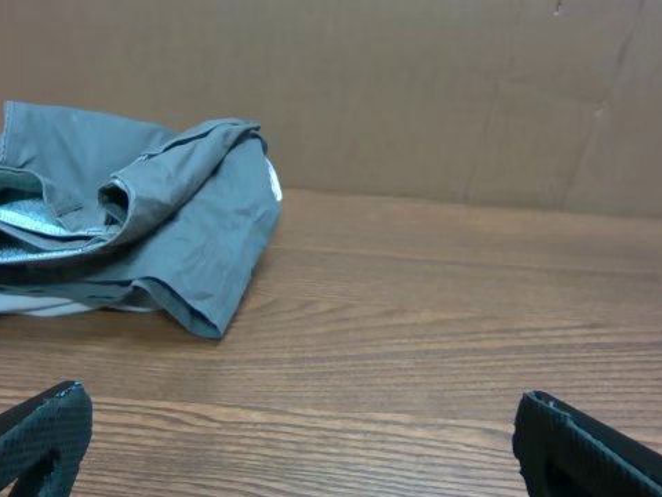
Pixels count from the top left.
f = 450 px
Camera-to-spot at pixel (522, 323) range?
A) 20.8 centimeters
B) 41.1 centimeters
C) 14.8 centimeters
D) 29.3 centimeters
B)
Say which is nearer to the lens: the spot at pixel (353, 147) or the spot at pixel (517, 349).
A) the spot at pixel (517, 349)
B) the spot at pixel (353, 147)
A)
Work out how far the spot at pixel (537, 65) is from the camera's viewpoint.
A) 39.9 centimeters
B) 55.9 centimeters
B)
Which of these two is further from the camera: the spot at pixel (207, 207), the spot at pixel (559, 32)?
A) the spot at pixel (207, 207)
B) the spot at pixel (559, 32)
B)
